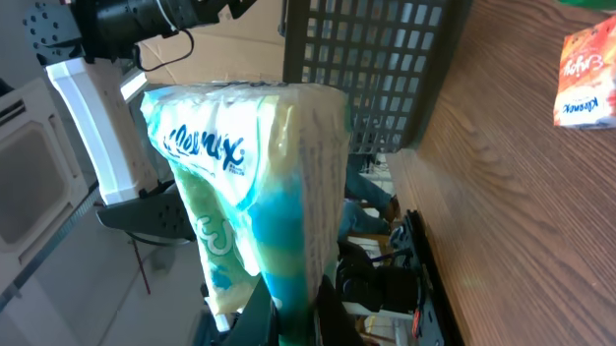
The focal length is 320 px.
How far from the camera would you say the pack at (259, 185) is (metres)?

roughly 0.061 m

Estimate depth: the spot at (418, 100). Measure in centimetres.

roughly 56.5 cm

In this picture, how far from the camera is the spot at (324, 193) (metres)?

roughly 0.071 m

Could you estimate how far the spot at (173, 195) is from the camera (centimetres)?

roughly 40.2 cm

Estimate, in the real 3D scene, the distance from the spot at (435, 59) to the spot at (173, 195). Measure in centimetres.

roughly 45.2 cm

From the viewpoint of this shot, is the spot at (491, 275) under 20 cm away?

no

